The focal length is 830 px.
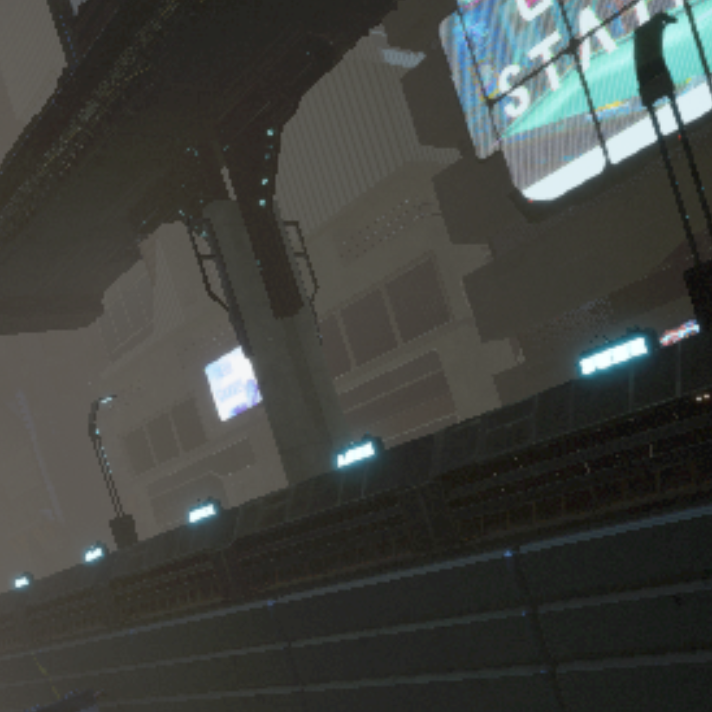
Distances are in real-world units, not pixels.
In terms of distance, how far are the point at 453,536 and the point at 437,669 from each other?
7.68 feet

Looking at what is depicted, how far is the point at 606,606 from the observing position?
38.0 feet

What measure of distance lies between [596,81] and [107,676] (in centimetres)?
1969

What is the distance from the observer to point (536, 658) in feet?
40.7

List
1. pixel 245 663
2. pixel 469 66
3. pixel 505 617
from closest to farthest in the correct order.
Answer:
pixel 505 617
pixel 245 663
pixel 469 66

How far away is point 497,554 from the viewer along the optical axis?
12779 mm

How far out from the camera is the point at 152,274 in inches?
1742

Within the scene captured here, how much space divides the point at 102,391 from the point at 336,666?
36.1 meters

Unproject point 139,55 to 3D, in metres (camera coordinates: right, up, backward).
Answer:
(-4.57, 5.96, -18.75)

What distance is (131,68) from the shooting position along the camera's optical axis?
19122mm

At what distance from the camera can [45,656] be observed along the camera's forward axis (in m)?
23.8

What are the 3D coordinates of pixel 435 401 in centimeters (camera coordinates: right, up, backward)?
(293, -195, -3216)

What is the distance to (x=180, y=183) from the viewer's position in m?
22.8

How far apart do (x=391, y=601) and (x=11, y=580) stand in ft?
177

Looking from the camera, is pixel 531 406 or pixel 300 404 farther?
pixel 300 404

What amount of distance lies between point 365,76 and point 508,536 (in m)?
24.0

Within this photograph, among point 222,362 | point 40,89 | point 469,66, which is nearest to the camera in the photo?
point 469,66

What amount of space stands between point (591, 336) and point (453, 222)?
543 centimetres

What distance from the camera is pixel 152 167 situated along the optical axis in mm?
22791

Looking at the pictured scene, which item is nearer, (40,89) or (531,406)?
(531,406)

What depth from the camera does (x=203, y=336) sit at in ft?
135

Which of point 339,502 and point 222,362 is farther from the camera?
point 222,362

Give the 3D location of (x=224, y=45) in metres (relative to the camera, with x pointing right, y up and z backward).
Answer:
(-2.81, 6.16, -18.96)
